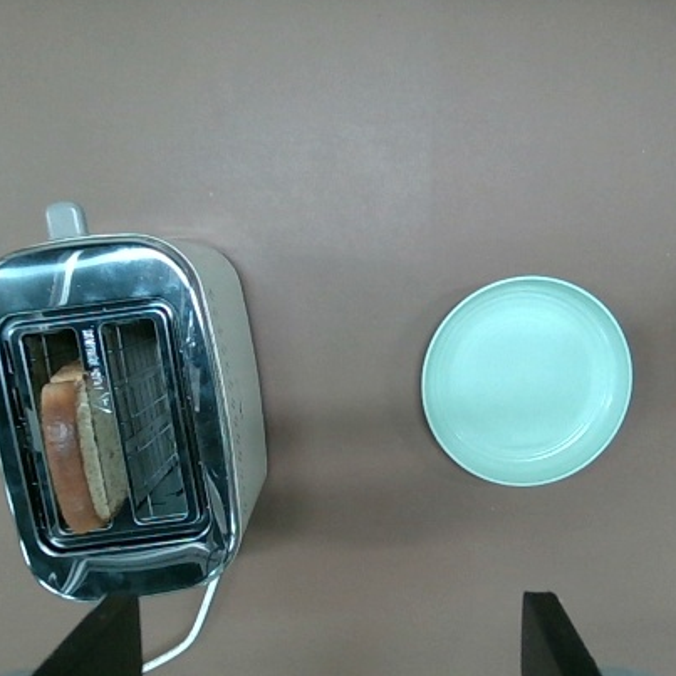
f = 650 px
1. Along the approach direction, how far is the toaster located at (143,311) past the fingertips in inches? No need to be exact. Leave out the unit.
10
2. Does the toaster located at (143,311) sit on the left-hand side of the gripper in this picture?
Yes
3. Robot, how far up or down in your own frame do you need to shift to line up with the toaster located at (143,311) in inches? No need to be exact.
3 up
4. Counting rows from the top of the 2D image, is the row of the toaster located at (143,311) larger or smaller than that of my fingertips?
Smaller
